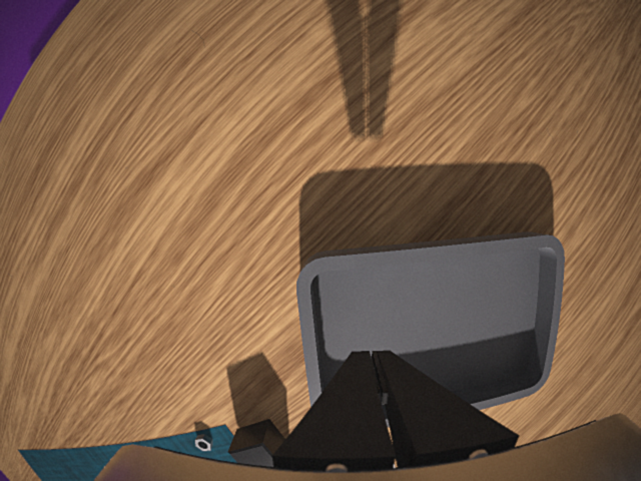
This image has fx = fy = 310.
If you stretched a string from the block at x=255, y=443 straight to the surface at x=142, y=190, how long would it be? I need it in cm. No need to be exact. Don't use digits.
Eighteen centimetres
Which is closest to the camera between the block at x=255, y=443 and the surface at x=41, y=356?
The block at x=255, y=443
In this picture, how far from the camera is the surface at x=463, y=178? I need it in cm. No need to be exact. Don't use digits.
Eighteen centimetres
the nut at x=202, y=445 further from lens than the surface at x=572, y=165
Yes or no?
Yes
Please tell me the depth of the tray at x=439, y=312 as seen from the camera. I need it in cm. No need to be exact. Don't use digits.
Nineteen centimetres
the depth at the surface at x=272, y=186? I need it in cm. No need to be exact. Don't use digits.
Eighteen centimetres
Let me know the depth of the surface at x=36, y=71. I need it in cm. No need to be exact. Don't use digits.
Seventeen centimetres
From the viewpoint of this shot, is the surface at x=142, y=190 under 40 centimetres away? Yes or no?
Yes
